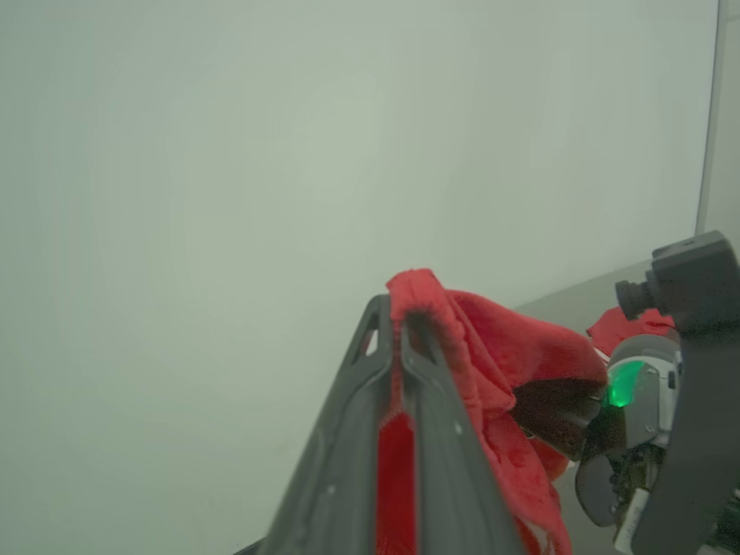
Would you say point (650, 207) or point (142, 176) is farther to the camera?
point (650, 207)

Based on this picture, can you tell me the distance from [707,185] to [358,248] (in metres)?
1.44

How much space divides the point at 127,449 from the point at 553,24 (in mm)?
1108

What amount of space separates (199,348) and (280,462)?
0.876 feet

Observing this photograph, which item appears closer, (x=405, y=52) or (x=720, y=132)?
(x=405, y=52)

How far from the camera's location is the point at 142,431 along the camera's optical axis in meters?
0.54

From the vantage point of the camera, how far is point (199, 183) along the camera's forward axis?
51.9 centimetres

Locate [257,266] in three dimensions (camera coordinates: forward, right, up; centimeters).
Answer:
(58.4, -17.0, 1.7)

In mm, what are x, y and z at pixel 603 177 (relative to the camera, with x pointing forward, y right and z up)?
(1008, 651, 279)

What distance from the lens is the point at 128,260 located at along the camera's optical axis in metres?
0.50

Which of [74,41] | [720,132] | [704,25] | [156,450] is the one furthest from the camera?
[720,132]

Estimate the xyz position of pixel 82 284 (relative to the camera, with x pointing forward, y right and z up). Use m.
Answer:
(0.474, -0.358, -0.008)

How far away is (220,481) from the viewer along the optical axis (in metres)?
0.61

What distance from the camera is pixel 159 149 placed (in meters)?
0.49

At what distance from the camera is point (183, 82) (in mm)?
481

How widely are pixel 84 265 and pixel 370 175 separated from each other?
0.43 meters

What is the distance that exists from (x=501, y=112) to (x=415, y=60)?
23.2 cm

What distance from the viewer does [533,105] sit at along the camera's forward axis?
0.80 m

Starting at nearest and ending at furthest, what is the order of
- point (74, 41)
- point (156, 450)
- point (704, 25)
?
point (74, 41)
point (156, 450)
point (704, 25)

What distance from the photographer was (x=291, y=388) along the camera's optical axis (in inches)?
25.60

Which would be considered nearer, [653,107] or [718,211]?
[653,107]

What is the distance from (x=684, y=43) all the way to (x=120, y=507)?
70.40 inches

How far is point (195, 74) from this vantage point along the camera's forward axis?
1.592 ft
